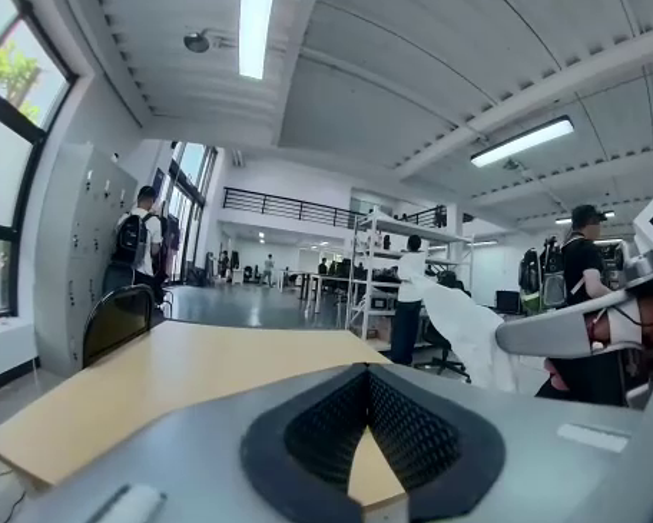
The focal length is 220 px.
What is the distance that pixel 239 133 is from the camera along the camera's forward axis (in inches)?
94.20

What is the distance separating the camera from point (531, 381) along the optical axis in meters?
1.52

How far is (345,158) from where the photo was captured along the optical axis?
2.83m

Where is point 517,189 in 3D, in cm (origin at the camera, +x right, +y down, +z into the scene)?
(310.6, -122.0, 262.3)

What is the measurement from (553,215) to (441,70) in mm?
4485

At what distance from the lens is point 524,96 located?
1.07 m

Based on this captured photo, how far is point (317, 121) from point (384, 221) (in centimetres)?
141.7

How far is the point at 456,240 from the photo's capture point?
9.737ft

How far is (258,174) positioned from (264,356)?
15.407 feet

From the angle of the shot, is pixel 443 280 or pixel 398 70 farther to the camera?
pixel 443 280

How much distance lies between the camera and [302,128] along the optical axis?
93.35 inches

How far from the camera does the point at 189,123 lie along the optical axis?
2240 mm

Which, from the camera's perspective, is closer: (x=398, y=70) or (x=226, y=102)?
(x=398, y=70)

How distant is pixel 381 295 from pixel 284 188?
340.3 cm

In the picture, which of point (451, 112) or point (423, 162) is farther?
point (423, 162)

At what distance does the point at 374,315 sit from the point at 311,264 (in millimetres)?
2743

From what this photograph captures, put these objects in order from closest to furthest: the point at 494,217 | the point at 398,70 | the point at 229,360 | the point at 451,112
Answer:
the point at 229,360
the point at 398,70
the point at 451,112
the point at 494,217

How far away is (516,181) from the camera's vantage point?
2.50 metres

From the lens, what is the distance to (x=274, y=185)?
4.72m

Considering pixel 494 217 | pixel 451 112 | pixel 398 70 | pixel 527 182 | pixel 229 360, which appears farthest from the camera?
pixel 494 217

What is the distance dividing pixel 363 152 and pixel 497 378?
3085 mm

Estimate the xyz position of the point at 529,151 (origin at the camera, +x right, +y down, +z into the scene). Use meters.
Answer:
(2.408, -1.389, 1.758)

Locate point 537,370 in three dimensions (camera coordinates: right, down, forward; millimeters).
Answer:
(2514, 1374, 1705)
